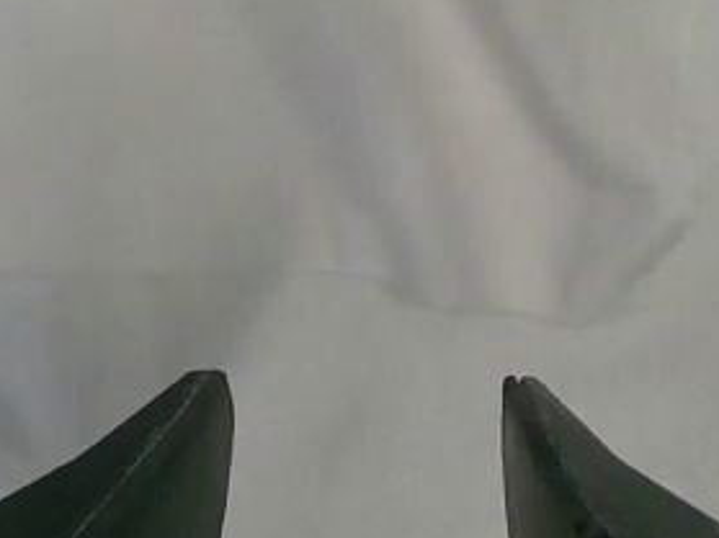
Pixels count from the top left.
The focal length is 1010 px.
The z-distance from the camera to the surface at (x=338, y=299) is twenty-three centimetres.
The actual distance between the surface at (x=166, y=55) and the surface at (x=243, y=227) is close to four centimetres.
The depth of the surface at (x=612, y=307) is twenty-five centimetres.
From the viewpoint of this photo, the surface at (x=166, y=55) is twenty-one centimetres away.
